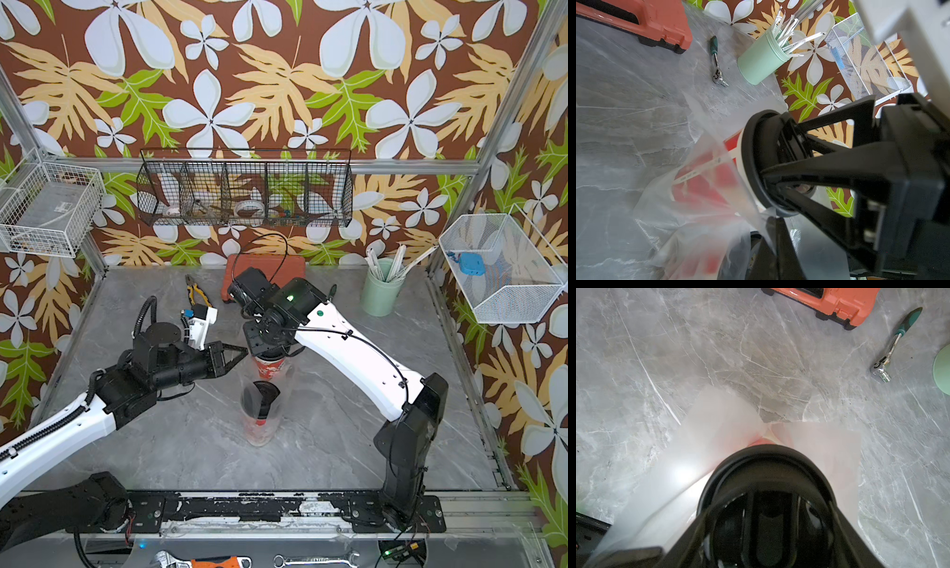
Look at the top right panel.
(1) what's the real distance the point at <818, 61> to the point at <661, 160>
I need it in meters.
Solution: 0.659 meters
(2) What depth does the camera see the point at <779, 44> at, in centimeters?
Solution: 50.9 centimeters
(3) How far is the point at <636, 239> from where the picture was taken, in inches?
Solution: 9.4 inches
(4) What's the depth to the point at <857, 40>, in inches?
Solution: 22.0 inches
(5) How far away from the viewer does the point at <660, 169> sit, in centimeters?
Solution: 28.6 centimeters
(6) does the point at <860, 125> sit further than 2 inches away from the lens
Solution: yes
